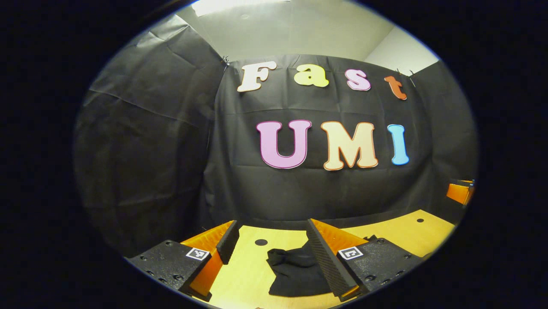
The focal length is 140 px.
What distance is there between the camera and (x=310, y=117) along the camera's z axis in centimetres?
70.8

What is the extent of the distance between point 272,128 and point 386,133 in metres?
0.698

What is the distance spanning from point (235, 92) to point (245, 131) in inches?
14.30

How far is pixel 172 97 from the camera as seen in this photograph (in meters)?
0.438

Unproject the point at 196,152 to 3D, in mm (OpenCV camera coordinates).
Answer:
(-434, -19, 677)

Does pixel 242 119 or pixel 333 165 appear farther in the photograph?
pixel 242 119

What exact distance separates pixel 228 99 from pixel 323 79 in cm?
67.1

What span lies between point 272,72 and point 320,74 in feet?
1.104

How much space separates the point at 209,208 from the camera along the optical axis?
73.9 centimetres

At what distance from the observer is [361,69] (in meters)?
0.639

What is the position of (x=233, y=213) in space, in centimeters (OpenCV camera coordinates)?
(-26.4, 42.4, 79.1)

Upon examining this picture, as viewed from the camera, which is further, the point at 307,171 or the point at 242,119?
the point at 242,119

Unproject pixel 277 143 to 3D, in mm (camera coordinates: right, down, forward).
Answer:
(21, -81, 743)

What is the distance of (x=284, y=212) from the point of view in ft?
2.359

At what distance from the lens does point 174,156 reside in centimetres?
49.4

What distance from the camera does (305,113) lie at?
71.7 cm

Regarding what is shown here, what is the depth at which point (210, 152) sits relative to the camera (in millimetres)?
795

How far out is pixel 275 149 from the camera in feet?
2.440

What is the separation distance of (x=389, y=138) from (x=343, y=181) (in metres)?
0.420

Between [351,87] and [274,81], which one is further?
[274,81]

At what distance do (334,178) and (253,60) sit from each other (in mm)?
1157
